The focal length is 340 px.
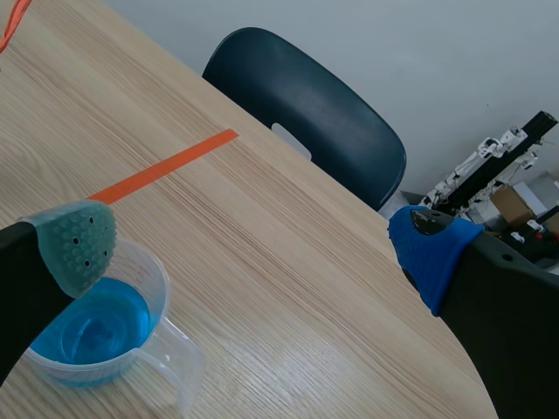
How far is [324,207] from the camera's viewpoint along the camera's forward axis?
0.52 m

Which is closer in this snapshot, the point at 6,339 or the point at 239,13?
the point at 6,339

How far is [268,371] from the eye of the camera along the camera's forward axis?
0.33 m

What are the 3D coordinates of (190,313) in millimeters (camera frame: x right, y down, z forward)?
(-92, 104, 332)

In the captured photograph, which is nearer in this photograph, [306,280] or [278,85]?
[306,280]

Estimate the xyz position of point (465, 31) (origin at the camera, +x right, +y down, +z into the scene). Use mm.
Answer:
(669, -654, 1252)

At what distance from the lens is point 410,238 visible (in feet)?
0.34

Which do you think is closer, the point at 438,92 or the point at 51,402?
the point at 51,402

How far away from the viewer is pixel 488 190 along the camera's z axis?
1862 millimetres

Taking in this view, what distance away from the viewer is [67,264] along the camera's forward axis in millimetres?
90

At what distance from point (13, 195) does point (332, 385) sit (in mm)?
371

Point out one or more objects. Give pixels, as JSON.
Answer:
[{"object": "blue-liquid beaker", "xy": [150, 289]}]

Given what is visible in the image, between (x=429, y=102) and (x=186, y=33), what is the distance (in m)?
1.03

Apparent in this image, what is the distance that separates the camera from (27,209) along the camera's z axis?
0.33 metres

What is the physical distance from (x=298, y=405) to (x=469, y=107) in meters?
1.57

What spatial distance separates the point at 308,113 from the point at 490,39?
1076mm

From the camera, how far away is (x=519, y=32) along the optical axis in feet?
4.15

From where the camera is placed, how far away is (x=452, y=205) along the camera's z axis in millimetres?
1974
